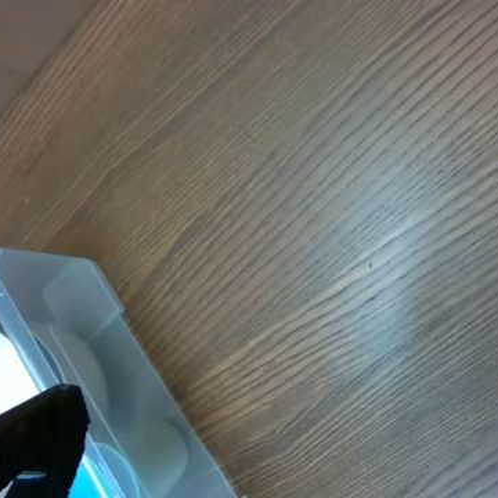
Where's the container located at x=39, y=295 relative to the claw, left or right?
The answer is left.

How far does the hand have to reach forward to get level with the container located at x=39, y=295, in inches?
9.8 inches from the fingertips.

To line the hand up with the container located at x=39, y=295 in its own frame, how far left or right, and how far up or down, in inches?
Go 8.4 inches to the left and 4.7 inches down.

